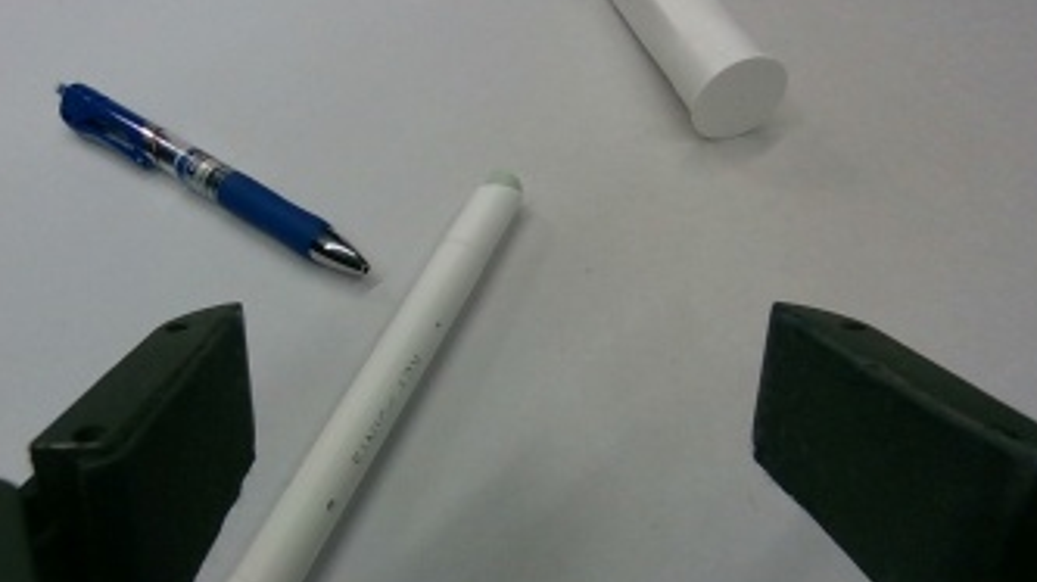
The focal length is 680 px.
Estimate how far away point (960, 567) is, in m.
0.067
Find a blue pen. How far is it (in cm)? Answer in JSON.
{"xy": [210, 182], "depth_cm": 19.9}
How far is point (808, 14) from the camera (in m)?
0.232
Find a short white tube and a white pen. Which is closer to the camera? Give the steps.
Short white tube: pixel (699, 29), depth: about 19.6 cm
White pen: pixel (412, 371), depth: about 15.8 cm
Depths: 15.8 < 19.6
Closer to the camera: white pen
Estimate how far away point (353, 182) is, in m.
0.206
